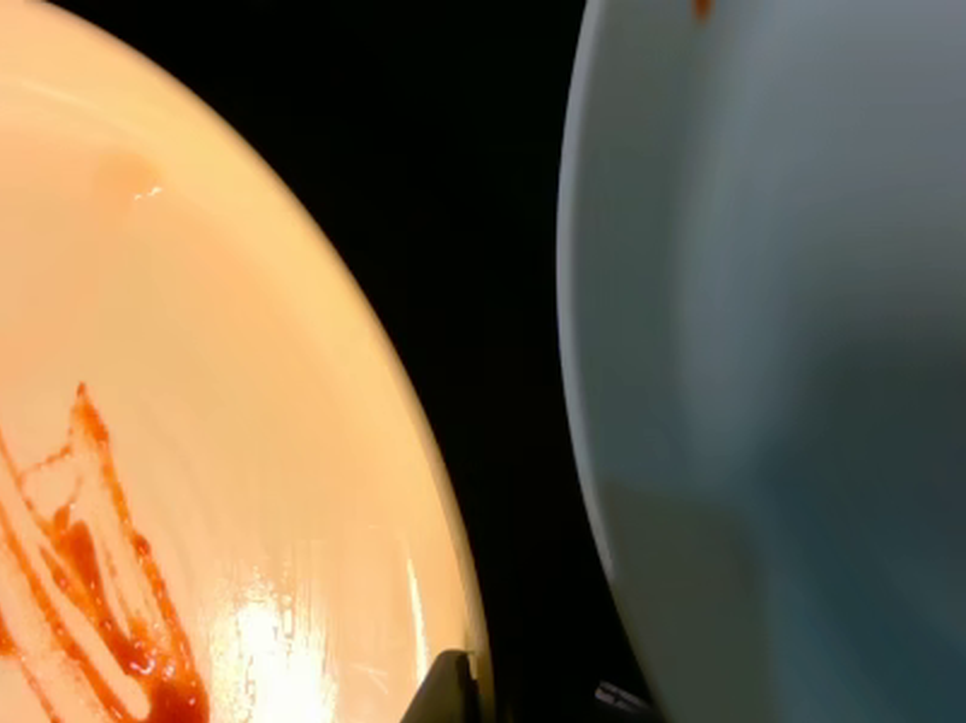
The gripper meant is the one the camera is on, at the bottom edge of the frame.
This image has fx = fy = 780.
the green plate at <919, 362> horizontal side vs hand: Right.
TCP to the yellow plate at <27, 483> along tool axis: 33 mm.
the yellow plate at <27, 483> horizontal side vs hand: Left.
